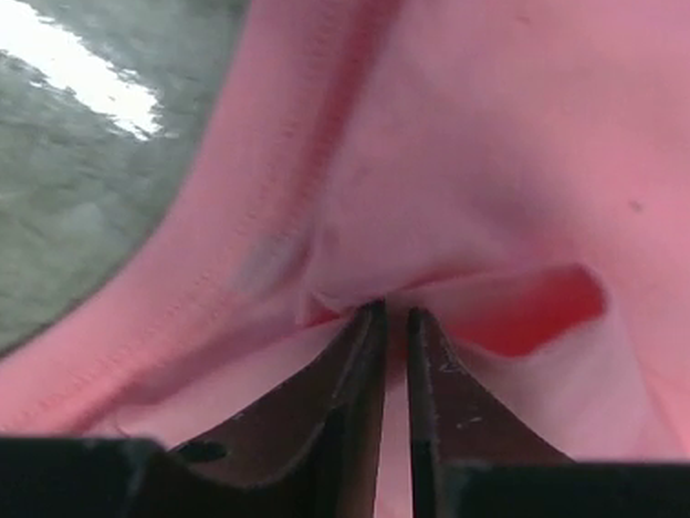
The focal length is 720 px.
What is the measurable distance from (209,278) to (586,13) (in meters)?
0.089

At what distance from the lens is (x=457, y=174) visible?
139mm

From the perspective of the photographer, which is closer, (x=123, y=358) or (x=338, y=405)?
(x=338, y=405)

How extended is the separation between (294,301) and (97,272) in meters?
0.039

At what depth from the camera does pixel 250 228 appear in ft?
0.472

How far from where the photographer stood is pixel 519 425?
0.281 ft

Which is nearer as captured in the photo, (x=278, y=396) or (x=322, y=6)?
(x=278, y=396)

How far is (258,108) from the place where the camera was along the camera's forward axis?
0.133 metres

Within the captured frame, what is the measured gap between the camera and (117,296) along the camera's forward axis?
0.149m

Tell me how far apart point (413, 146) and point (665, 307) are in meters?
0.072

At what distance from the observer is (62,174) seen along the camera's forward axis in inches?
5.37

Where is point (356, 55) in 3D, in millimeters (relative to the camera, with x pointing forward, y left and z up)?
(129, -2, 37)

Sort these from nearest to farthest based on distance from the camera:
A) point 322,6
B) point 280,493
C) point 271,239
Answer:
point 280,493 < point 322,6 < point 271,239

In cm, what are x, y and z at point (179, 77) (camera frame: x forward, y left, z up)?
(12.9, 2.9, 3.2)

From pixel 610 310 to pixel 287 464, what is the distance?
0.103m

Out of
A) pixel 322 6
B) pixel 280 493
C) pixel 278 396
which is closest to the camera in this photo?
pixel 280 493

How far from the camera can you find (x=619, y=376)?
0.159 m

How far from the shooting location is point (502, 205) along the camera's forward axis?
5.61 inches

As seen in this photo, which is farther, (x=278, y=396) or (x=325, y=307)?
(x=325, y=307)

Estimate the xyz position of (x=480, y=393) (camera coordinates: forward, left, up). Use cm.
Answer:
(9.6, -1.9, -1.8)

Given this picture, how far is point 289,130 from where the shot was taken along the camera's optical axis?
5.32 inches

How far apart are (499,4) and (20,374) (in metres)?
0.121

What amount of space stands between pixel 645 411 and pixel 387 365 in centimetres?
6.5
